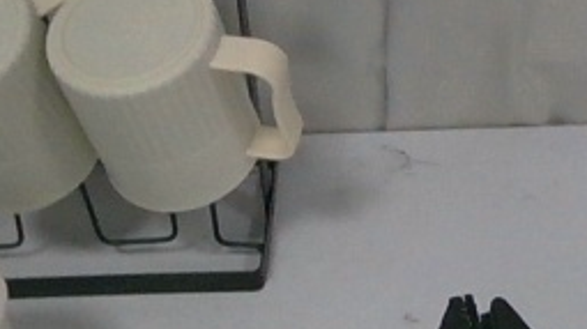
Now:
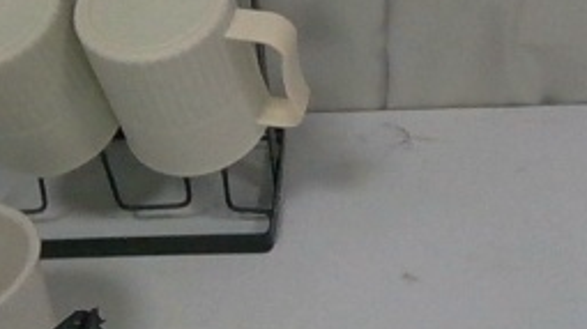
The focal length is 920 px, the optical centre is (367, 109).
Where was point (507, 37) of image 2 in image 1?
[513, 56]
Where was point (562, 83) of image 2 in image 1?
[571, 103]
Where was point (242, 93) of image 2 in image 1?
[230, 124]
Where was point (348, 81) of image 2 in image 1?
[345, 101]
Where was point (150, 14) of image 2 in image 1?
[129, 43]
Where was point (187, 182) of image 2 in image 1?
[173, 217]
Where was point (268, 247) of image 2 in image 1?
[259, 284]
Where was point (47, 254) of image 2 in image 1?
[21, 296]
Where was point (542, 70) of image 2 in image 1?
[549, 89]
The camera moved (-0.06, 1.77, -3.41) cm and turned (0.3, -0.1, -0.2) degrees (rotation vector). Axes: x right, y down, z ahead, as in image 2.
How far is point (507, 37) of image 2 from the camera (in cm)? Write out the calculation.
Same point in image 1: (513, 56)
Lens distortion: small
Corrected for the turn = (513, 56) rotated by (-0.3, 0.1, 0.2) degrees = (515, 61)
Parallax in y = 61 − 37 = 24 px
Pixels from centre = 61 − 109 = -48 px
Depth = (focal length × move down − pixels from centre × move ahead) ÷ parallax = (920 × 1.77 − (-48) × (-3.41)) ÷ 24 = (1628.4 − 163.68) ÷ 24 = 1464.72 ÷ 24 = 61.0 cm
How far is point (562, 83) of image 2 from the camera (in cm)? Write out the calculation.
Same point in image 1: (571, 103)
Lens distortion: small
Corrected for the turn = (571, 103) rotated by (-0.3, 0.1, 0.2) degrees = (573, 109)
Parallax in y = 109 − 83 = 26 px
Pixels from centre = 109 − 109 = 0 px
Depth = (focal length × move down − pixels from centre × move ahead) ÷ parallax = (920 × 1.77 − 0 × (-3.41)) ÷ 26 = (1628.4 − 0) ÷ 26 = 1628.4 ÷ 26 = 62.6 cm
